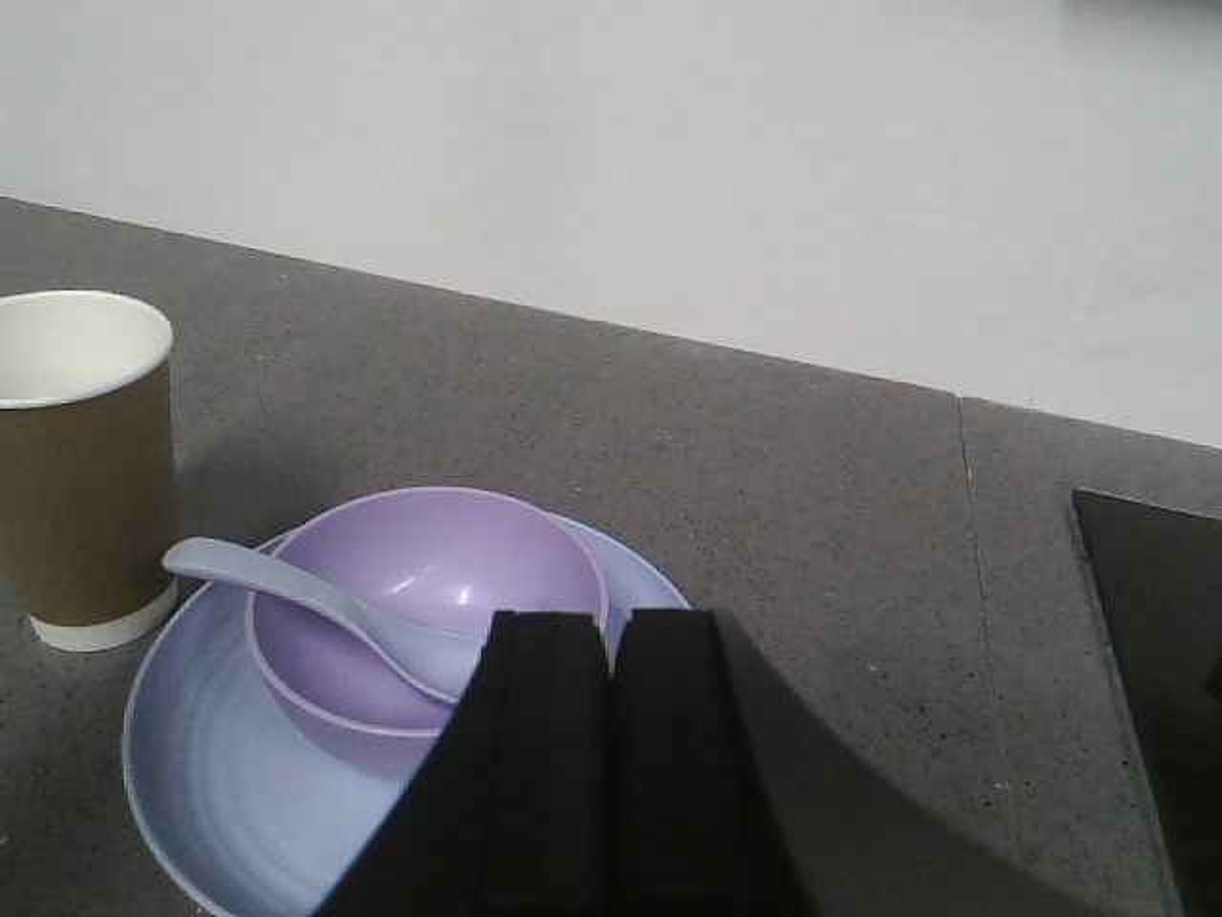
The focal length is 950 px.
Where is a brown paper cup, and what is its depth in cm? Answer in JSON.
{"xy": [81, 469], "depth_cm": 34.8}
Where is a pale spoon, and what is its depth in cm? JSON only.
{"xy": [316, 608], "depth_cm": 35.2}
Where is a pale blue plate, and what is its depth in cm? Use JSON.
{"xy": [210, 765], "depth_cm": 34.2}
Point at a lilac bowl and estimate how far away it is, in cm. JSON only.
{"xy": [424, 597], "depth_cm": 41.0}
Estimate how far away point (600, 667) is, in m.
0.10
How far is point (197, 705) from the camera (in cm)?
36.0
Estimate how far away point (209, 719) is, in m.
0.36
